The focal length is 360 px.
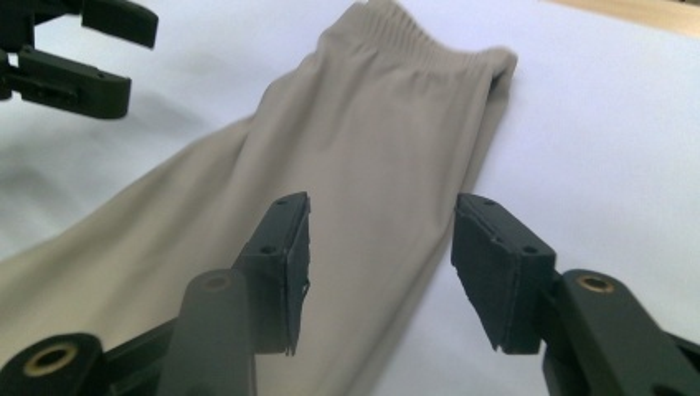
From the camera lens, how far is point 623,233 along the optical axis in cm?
16.8

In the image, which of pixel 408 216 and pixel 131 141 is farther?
pixel 131 141

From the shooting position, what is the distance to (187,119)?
24.9cm

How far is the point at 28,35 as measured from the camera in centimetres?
17.7

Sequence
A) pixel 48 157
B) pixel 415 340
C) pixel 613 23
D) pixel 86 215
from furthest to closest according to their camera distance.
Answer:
1. pixel 613 23
2. pixel 48 157
3. pixel 86 215
4. pixel 415 340

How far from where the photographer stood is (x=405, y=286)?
16.0cm

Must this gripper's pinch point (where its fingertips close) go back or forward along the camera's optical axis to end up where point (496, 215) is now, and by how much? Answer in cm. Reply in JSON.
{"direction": "back", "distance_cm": 2.7}

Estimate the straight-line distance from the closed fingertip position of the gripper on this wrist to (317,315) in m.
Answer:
0.065

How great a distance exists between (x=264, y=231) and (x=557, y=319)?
0.061m

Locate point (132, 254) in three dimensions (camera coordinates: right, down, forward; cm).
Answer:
(-11.2, 3.0, 18.4)

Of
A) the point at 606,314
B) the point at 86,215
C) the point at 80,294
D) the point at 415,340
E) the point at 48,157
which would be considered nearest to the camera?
the point at 606,314

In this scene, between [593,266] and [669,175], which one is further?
[669,175]

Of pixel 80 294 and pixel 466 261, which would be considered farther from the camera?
pixel 80 294

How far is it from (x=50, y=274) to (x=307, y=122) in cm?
16.2

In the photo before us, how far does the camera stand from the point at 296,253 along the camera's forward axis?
0.259 feet

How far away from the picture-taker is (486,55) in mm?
258

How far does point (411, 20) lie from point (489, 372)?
0.838 ft

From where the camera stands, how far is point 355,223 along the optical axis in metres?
0.182

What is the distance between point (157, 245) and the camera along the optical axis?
187 millimetres

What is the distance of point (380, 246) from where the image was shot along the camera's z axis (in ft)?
0.566

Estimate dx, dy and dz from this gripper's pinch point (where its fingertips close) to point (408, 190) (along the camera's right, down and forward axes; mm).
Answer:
(23, -10, 80)

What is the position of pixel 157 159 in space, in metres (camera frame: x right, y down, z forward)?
(-0.122, -0.024, 0.227)

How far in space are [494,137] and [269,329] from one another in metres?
0.185

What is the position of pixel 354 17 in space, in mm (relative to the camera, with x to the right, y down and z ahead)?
(4, -152, 301)

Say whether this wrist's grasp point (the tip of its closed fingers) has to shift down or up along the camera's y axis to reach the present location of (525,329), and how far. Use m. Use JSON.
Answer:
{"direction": "down", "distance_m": 0.020}

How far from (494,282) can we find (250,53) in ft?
0.929

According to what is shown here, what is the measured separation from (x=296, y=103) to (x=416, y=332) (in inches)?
6.66
